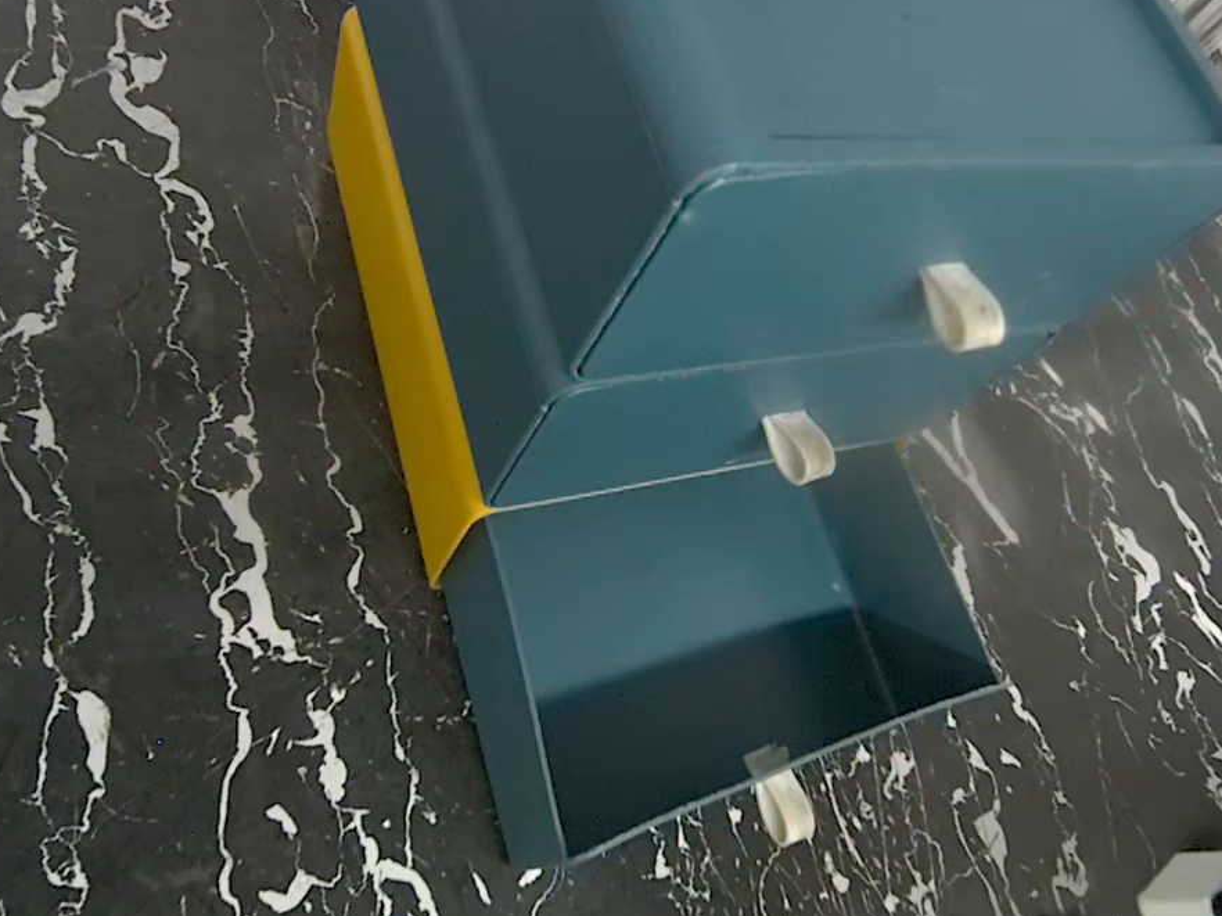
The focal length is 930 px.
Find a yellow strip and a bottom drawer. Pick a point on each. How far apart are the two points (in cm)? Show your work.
Yellow strip: pixel (360, 137), depth: about 35.4 cm
Bottom drawer: pixel (692, 622), depth: about 37.8 cm
Difference across the image: about 21.8 cm
Depth difference = 37.8 - 35.4 = 2.4 cm
Straight-line distance = sqrt(difference across the image^2 + depth difference^2) = sqrt(21.8^2 + 2.4^2) = 21.9 cm
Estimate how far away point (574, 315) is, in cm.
21.6
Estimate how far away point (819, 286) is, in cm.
22.1
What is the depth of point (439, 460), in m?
0.311
